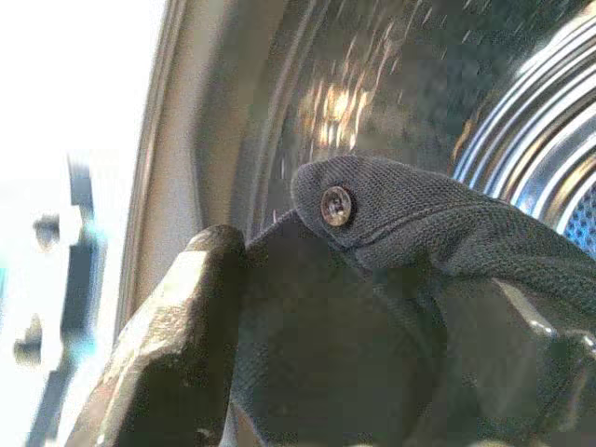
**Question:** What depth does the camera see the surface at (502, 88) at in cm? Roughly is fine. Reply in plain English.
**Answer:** The photo places the surface at (502, 88) at a depth of 51 centimeters.

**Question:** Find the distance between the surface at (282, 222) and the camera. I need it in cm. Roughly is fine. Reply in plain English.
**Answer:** The distance from the camera to the surface at (282, 222) comes out to 10 centimeters.

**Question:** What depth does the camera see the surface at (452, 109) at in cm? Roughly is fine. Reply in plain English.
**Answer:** The estimated depth of the surface at (452, 109) from the camera is 51 centimeters.

